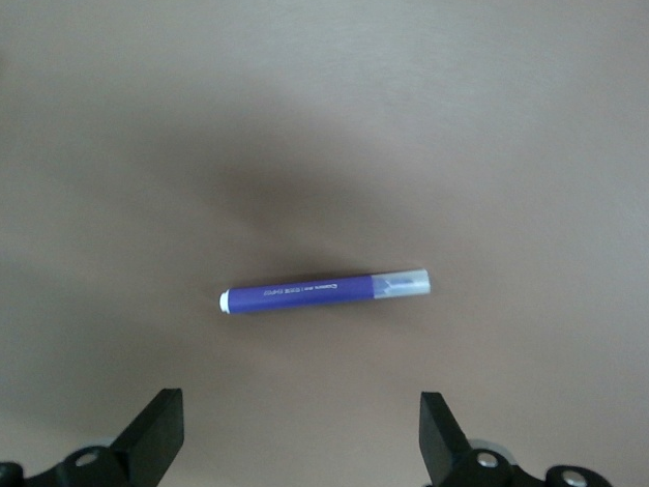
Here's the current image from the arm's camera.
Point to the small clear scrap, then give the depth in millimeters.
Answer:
The camera can't see the small clear scrap from here.
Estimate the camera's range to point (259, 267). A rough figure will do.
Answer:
It's roughly 252 mm from the lens.
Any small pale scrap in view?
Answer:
no
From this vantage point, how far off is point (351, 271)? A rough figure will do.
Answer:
Maybe 254 mm.
